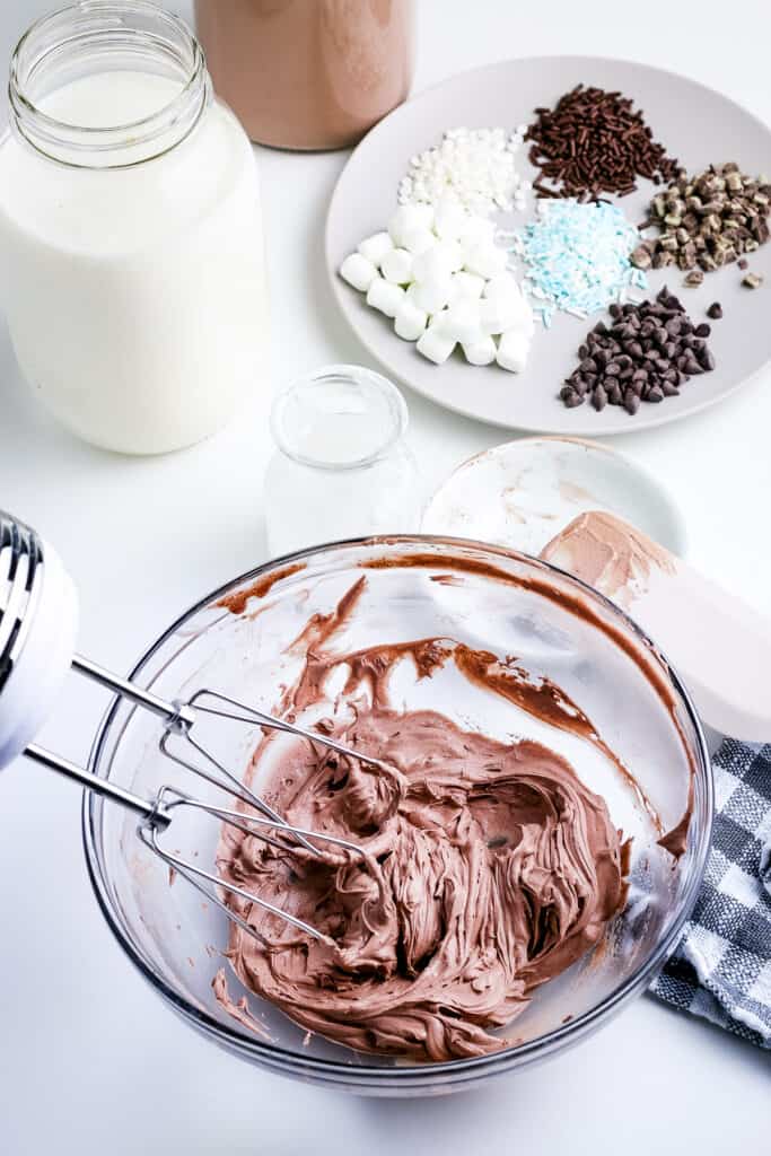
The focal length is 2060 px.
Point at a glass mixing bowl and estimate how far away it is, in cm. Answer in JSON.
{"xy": [397, 615], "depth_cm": 77.8}
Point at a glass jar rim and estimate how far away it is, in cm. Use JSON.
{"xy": [353, 379], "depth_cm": 82.5}
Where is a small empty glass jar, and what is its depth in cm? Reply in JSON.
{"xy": [339, 461], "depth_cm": 81.2}
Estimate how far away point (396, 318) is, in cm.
88.9
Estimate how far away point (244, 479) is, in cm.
87.1
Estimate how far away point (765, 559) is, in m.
0.846
